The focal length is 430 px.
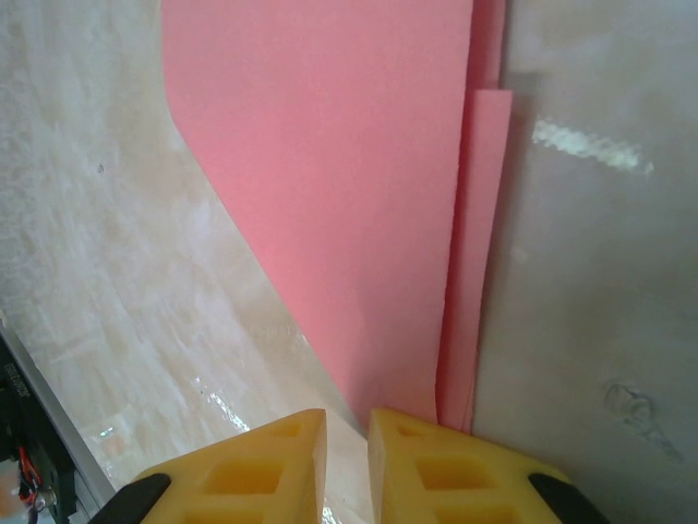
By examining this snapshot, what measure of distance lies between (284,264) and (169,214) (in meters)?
0.054

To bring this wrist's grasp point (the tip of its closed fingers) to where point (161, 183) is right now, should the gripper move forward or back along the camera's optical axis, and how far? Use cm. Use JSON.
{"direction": "forward", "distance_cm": 3.8}

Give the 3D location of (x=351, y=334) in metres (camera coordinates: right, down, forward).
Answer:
(0.000, 0.014, 0.090)

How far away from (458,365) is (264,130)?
0.208 ft

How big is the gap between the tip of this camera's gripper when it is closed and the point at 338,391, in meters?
0.009

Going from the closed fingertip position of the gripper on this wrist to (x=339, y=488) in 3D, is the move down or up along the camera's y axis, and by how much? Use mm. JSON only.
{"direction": "down", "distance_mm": 19}

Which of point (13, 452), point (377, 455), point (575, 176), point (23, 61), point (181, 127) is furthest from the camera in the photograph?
point (13, 452)

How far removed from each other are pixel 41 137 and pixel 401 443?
215 millimetres

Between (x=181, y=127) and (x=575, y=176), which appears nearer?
(x=575, y=176)

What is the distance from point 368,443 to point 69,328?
201mm

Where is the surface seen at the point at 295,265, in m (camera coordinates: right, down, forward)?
(-0.012, 0.000, 0.097)

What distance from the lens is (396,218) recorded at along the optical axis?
7.6 cm

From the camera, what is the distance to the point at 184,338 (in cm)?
14.2

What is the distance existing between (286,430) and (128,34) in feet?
0.407

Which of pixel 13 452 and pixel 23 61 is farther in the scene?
pixel 13 452

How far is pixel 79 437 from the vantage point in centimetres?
26.0

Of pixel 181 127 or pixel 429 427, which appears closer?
pixel 429 427

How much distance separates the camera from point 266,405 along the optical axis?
0.118m

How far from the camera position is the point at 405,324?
3.13 inches

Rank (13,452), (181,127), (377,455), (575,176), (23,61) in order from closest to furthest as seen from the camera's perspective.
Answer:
(575,176) → (377,455) → (181,127) → (23,61) → (13,452)

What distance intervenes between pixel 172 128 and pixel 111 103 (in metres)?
0.040

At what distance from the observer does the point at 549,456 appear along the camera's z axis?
0.068m

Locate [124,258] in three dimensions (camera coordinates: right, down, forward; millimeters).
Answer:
(-85, -3, 161)

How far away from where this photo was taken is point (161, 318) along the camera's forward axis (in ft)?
0.491

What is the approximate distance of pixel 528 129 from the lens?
0.200 ft

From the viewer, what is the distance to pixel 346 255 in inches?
3.37

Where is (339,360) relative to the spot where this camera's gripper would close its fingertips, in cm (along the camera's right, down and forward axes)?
(-0.3, -1.5, 0.1)
